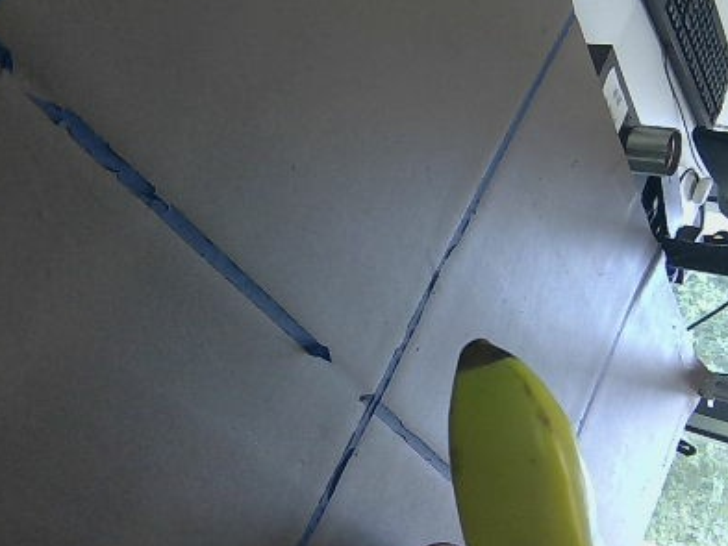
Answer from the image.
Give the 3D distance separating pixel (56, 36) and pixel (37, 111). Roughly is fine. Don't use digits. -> Three centimetres
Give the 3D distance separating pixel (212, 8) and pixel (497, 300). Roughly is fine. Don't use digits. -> Forty-one centimetres
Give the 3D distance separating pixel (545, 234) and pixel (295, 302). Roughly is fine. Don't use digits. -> Thirty-five centimetres
